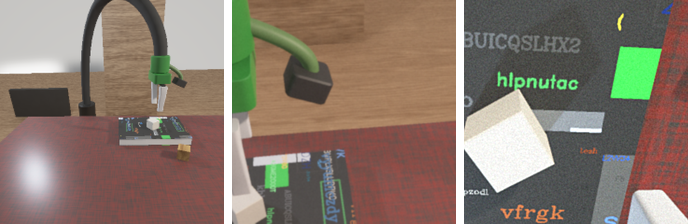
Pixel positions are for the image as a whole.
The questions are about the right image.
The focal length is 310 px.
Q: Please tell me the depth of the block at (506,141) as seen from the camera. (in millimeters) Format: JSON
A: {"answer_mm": 140}
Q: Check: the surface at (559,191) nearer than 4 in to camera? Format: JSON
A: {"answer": false}
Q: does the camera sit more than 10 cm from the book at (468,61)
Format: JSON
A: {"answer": true}
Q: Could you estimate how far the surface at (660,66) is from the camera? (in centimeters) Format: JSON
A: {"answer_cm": 20.7}
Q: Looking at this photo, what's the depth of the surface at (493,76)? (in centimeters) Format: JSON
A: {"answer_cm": 15.9}
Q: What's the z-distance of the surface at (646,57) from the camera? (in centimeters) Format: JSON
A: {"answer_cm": 17.4}
